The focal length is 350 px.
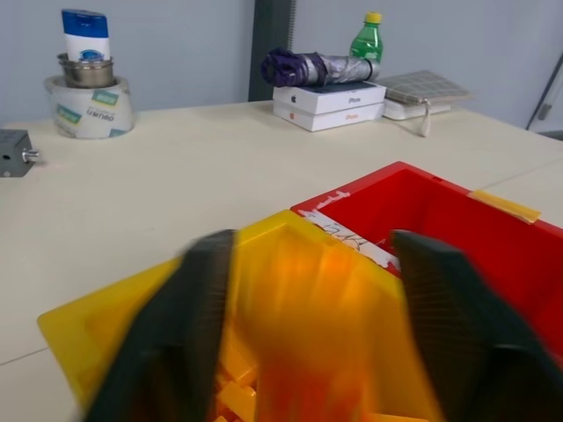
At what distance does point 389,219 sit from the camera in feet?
0.859

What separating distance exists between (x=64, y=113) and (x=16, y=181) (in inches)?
4.64

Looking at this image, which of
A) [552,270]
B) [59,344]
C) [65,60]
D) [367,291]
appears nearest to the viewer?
[59,344]

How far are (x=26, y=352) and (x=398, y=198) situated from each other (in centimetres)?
25.2

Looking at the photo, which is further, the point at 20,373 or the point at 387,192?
the point at 387,192

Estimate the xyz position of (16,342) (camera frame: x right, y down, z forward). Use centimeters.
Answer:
(-14.6, 7.2, 18.8)

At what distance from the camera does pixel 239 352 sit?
169mm

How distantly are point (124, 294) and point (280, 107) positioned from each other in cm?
47.2

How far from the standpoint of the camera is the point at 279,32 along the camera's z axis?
856 mm

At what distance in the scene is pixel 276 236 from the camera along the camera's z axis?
0.591ft

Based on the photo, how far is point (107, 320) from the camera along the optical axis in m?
0.126

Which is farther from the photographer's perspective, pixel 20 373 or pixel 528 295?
pixel 528 295

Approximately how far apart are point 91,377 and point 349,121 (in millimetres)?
535

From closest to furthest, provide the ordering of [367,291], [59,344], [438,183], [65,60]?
[59,344] < [367,291] < [438,183] < [65,60]

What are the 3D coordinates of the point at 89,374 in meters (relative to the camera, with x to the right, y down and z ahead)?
(-0.058, 0.049, 0.103)

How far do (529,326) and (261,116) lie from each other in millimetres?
536

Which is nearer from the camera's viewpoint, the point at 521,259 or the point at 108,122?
the point at 521,259

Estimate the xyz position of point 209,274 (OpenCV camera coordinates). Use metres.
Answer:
(-0.016, 0.014, 0.077)

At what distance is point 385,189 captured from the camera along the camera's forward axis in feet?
0.801

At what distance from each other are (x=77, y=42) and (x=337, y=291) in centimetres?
40.7

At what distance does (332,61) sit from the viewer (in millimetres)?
541

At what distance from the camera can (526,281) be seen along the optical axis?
209mm

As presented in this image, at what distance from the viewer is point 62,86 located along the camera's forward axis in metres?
0.401
